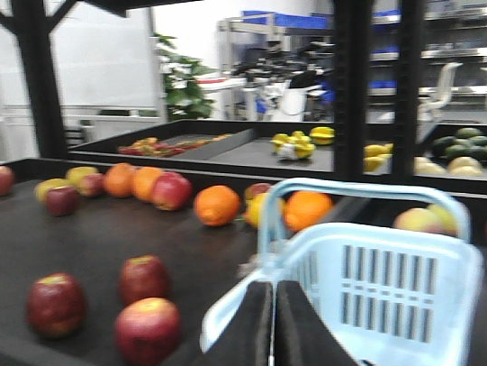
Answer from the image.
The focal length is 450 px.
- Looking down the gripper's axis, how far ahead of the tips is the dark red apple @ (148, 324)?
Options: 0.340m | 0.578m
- 0.340m
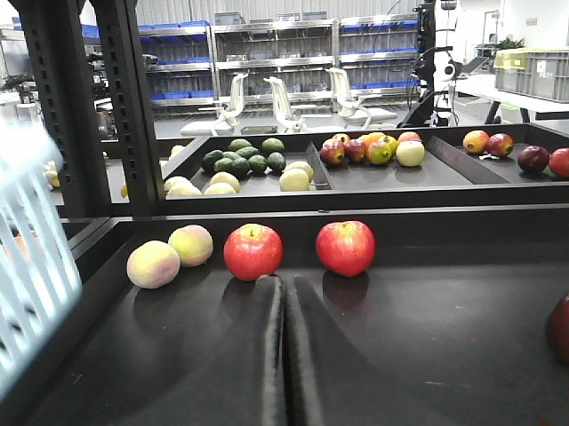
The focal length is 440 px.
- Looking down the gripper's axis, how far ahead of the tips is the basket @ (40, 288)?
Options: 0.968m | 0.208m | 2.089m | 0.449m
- 0.208m
